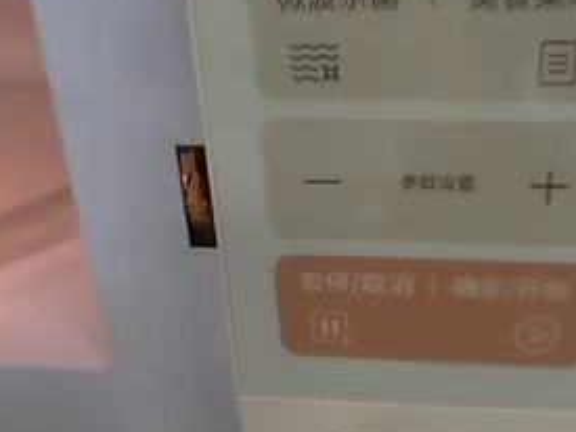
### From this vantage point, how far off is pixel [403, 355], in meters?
About 0.159 m from the camera.

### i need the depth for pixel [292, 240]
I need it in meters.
0.152 m, roughly.

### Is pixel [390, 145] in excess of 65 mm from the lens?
Yes

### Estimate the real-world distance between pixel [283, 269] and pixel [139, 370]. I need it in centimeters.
I'd say 6.3 cm.

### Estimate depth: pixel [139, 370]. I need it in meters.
Around 0.200 m.

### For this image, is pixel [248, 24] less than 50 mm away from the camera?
No

